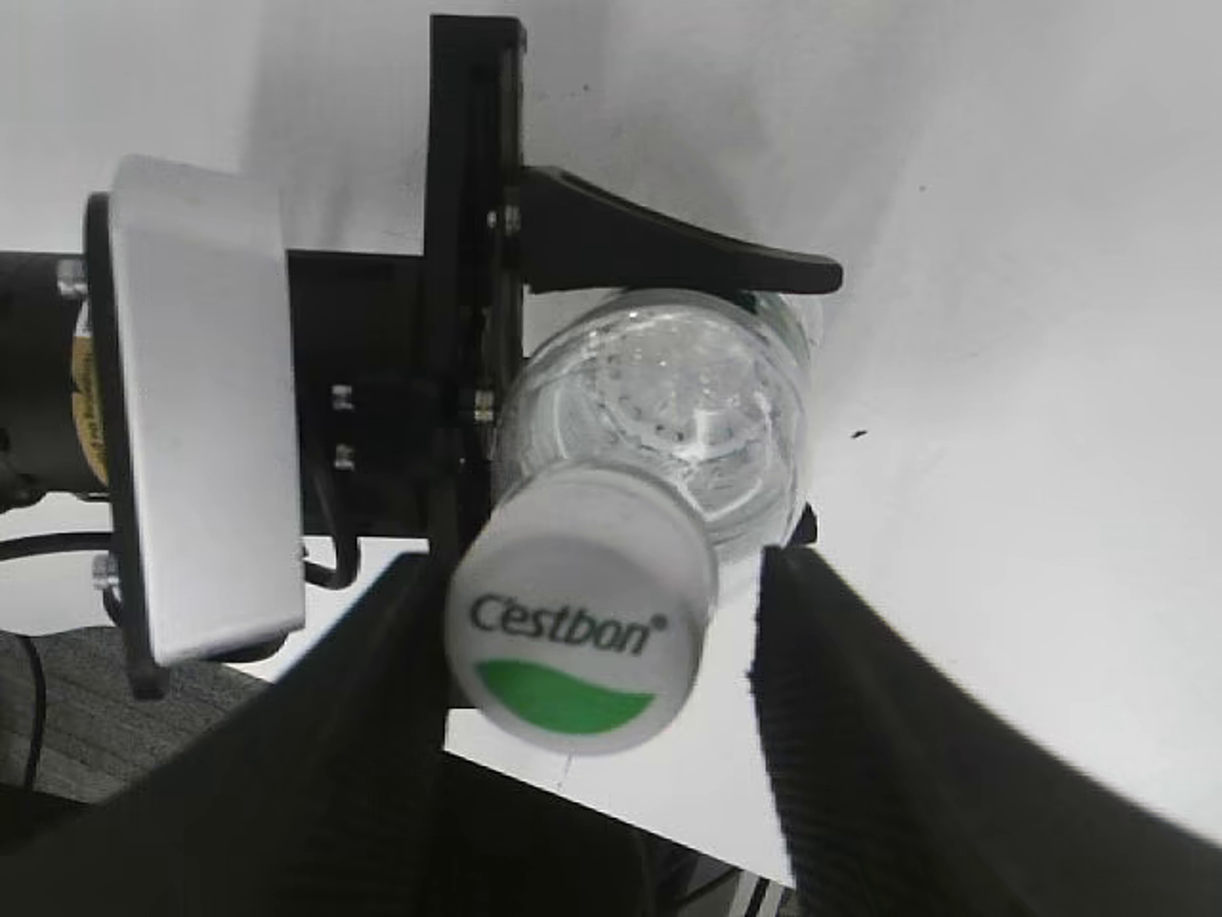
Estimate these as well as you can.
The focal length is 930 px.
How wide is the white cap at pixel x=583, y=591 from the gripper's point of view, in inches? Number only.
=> 1.2
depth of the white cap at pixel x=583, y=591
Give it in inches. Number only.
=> 4.2
